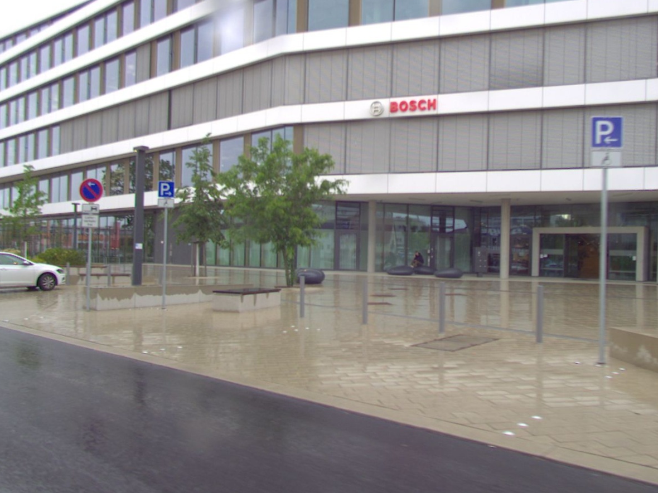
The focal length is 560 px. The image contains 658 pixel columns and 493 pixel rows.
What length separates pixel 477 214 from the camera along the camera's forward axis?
137ft

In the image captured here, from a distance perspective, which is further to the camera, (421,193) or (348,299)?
(421,193)

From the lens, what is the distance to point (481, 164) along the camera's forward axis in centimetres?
2982

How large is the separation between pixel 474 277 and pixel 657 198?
1076cm

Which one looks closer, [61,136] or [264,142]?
[264,142]

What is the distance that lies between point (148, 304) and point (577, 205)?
27827 mm

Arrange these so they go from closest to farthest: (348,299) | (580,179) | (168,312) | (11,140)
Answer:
(168,312) → (348,299) → (580,179) → (11,140)

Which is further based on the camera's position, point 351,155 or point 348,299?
point 351,155

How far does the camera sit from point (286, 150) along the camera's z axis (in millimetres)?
21018

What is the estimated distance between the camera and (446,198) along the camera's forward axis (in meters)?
31.8

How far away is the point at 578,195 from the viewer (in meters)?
29.3

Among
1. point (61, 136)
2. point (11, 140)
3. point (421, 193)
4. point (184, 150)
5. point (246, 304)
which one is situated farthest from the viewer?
point (11, 140)

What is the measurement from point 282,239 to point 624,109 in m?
16.1

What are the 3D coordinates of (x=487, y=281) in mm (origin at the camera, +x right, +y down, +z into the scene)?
(8985, 1897, 31383)

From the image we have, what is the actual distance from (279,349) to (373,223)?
15.2 meters

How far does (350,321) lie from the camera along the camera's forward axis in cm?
1193

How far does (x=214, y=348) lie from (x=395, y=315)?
17047 mm

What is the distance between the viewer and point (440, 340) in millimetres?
9483

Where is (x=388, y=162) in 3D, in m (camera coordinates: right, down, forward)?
(3.39, -4.62, 31.65)

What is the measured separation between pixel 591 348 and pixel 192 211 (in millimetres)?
22464

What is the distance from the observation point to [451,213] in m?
41.4

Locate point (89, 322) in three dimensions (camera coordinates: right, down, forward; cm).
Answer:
(-509, 157, 1187)

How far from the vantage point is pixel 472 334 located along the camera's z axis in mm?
9933
